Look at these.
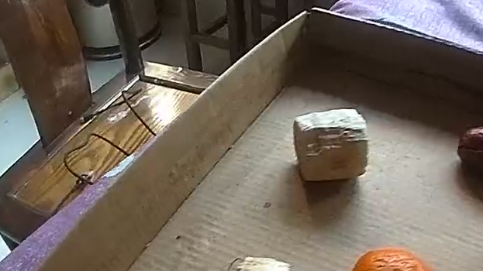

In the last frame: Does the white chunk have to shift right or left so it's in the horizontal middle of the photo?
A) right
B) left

B

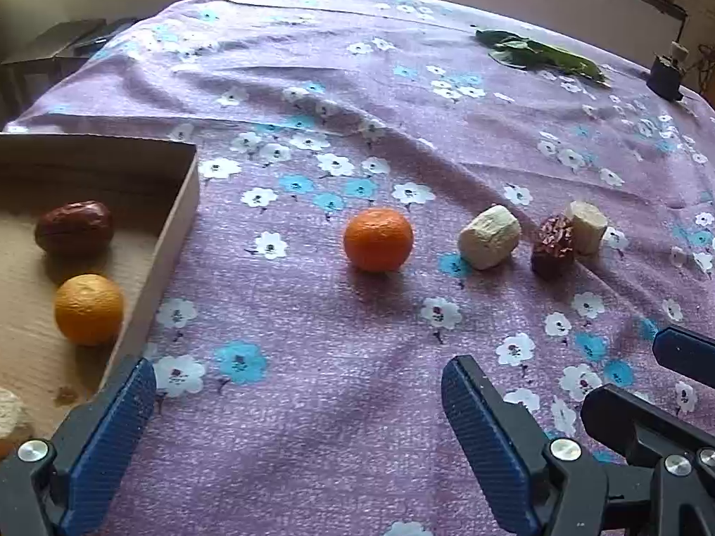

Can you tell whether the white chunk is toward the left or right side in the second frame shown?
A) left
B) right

B

